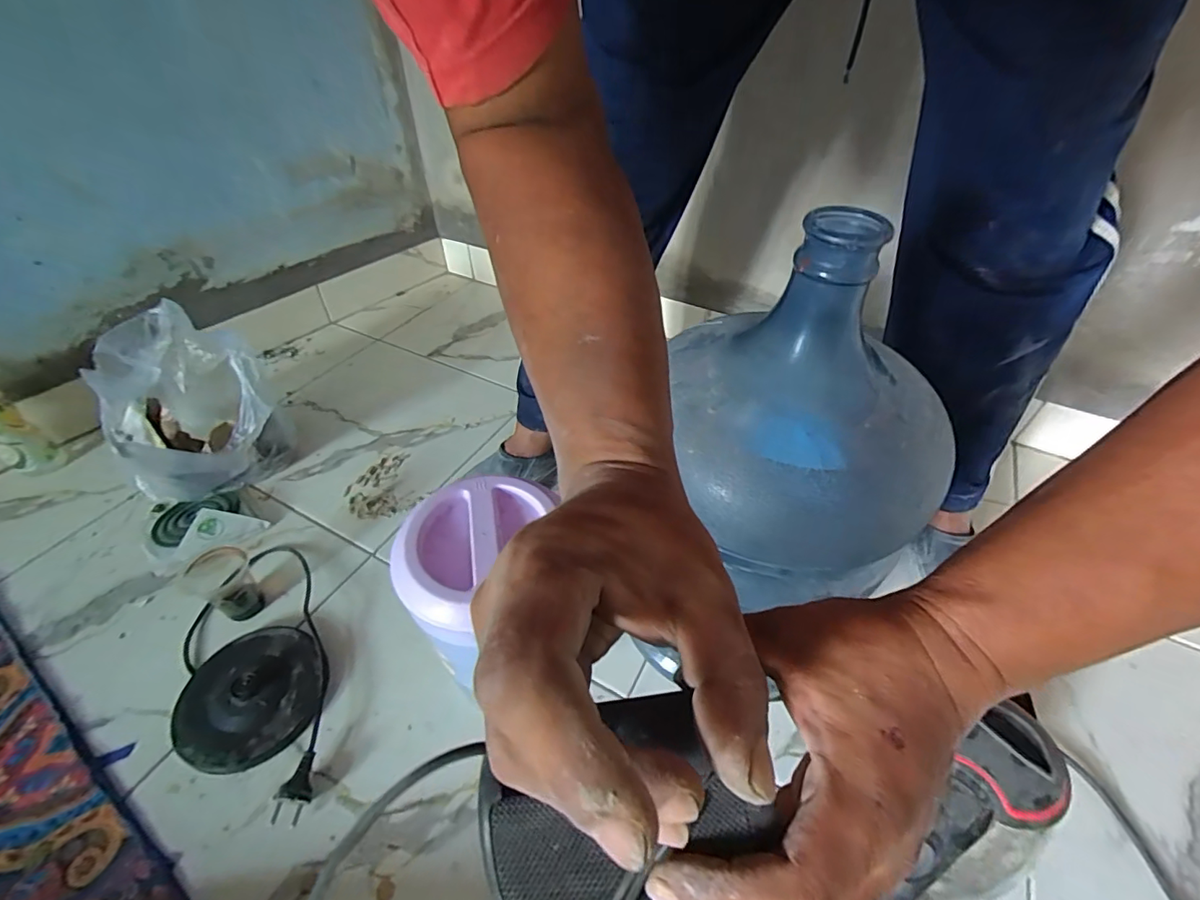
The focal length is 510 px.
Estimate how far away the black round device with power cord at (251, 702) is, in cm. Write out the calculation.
Edges: (309, 571), (272, 822)
Physical span ≈ 29.5 cm
Span in pixels = √((309 − 272)² + (822 − 571)²) = 254 px
Depth = focal length × physical span / span in pixels = 510 × 29.5 / 254 = 59.2 cm
